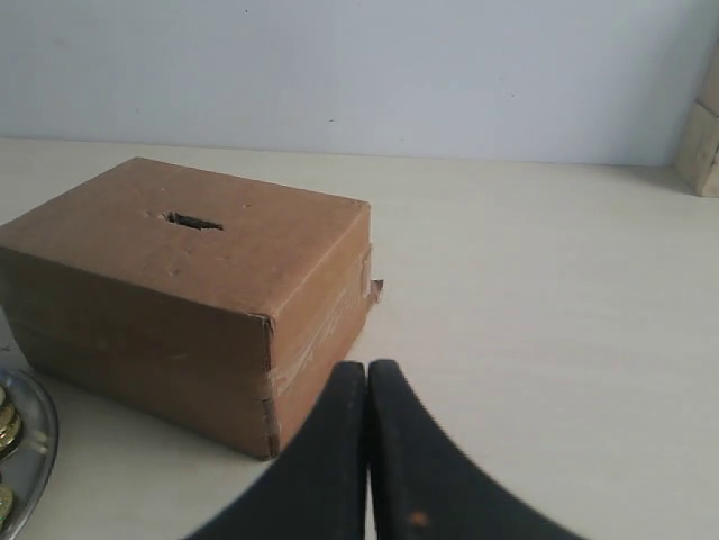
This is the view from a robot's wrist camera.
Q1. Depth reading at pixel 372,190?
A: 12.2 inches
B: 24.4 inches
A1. B

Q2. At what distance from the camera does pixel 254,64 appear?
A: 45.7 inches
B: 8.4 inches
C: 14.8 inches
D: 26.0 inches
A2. D

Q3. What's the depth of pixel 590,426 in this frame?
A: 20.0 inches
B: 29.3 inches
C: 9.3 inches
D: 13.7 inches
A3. D

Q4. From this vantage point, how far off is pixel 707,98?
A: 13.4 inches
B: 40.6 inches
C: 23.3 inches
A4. C

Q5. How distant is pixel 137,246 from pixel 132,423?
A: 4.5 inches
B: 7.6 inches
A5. A

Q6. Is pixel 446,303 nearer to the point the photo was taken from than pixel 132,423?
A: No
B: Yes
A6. A

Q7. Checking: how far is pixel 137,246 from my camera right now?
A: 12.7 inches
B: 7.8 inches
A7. A

